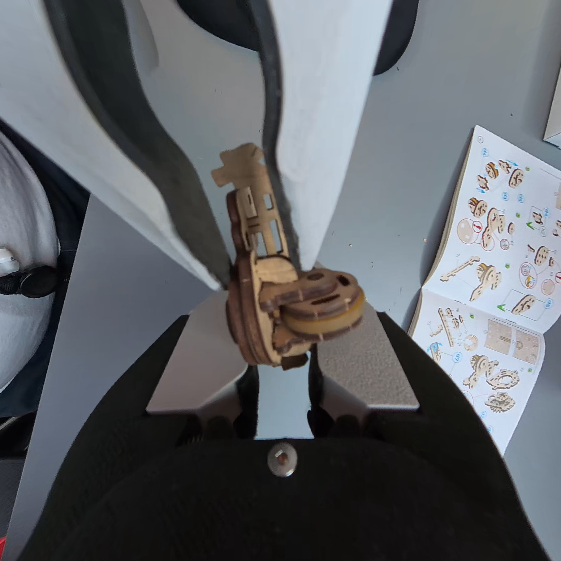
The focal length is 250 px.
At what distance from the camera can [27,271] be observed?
0.227m

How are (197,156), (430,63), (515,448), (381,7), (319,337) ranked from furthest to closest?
(515,448)
(430,63)
(197,156)
(319,337)
(381,7)

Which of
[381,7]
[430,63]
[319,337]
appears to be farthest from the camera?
[430,63]

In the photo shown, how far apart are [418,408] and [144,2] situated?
0.284 metres

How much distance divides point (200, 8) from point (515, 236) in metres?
0.306

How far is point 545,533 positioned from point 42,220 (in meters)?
0.594

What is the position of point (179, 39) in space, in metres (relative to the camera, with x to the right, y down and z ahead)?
(-0.072, -0.171, 0.183)

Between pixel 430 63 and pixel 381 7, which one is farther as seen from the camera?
pixel 430 63

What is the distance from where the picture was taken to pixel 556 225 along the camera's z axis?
228 millimetres

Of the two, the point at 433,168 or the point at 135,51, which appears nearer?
the point at 135,51

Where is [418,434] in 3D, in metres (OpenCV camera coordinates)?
(0.032, 0.036, 0.056)

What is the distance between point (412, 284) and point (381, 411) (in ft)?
0.594

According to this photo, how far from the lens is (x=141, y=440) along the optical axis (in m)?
0.057

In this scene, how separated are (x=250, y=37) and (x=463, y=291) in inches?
10.30

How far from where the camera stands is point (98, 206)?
0.585ft

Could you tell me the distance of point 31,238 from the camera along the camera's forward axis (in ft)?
0.775

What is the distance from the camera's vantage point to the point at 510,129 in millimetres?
225

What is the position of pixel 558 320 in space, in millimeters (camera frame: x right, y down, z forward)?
(276, 40, 239)

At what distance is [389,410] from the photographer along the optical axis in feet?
0.202

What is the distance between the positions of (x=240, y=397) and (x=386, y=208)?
19.6 cm

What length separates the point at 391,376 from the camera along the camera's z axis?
70mm

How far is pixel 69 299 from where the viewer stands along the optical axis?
0.579ft
